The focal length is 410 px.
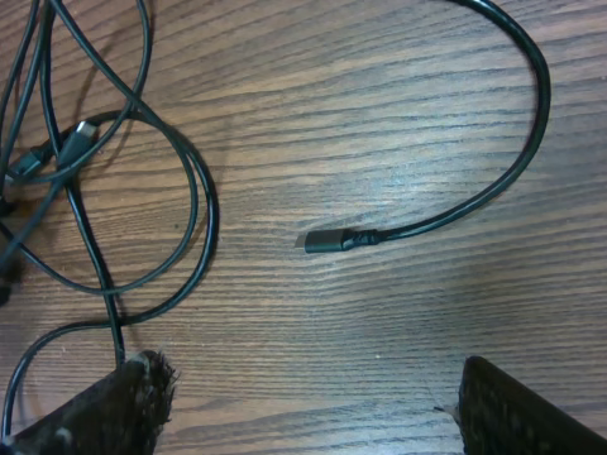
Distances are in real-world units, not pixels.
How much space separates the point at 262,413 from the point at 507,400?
6.76 inches

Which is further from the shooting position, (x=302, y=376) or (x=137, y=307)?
(x=137, y=307)

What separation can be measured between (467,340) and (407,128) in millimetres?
101

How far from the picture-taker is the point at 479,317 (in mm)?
181

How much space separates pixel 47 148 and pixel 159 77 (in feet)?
0.288

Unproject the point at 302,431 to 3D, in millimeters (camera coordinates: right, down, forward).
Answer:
(0, 105, 212)

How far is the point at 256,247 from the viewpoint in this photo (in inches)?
8.43

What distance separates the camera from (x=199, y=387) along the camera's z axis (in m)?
0.230

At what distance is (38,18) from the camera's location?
0.252 metres

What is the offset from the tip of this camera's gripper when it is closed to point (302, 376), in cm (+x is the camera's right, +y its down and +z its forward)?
(-0.4, 4.1, 11.5)

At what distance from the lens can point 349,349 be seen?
201 mm

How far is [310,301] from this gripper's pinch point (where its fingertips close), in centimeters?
11.1

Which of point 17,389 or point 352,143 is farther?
point 17,389

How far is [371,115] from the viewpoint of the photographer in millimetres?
191

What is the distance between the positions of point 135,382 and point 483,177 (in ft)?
0.514

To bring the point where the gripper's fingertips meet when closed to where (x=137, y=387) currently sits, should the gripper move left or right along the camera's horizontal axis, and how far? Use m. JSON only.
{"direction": "left", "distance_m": 0.035}

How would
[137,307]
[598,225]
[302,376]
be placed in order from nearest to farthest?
[598,225] < [302,376] < [137,307]

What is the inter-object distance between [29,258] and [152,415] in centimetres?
22.6

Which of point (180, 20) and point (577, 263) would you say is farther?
point (180, 20)

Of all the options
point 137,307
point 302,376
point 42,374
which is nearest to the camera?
point 302,376

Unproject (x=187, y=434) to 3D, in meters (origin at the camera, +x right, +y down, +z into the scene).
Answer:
(-0.065, 0.117, 0.235)

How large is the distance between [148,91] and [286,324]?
148 millimetres

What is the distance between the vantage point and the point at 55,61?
25.0 centimetres

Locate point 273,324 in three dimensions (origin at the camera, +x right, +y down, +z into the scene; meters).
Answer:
(-0.015, 0.050, 0.213)

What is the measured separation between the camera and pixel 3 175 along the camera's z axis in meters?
0.266

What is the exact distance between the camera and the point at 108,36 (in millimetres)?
236

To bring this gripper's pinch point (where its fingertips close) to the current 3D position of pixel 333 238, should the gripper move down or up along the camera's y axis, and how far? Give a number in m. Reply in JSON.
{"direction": "up", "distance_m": 0.029}
